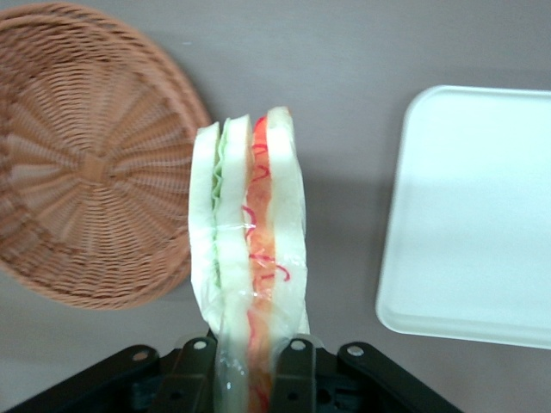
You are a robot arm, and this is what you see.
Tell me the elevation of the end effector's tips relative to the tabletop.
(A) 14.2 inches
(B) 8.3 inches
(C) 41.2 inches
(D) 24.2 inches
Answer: B
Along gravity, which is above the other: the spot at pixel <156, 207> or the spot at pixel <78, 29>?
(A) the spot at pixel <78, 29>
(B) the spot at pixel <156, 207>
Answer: A
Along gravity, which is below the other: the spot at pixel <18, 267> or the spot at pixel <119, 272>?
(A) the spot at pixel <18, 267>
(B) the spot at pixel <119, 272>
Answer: B
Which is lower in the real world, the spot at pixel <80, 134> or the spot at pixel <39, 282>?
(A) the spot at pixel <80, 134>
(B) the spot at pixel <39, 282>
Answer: A
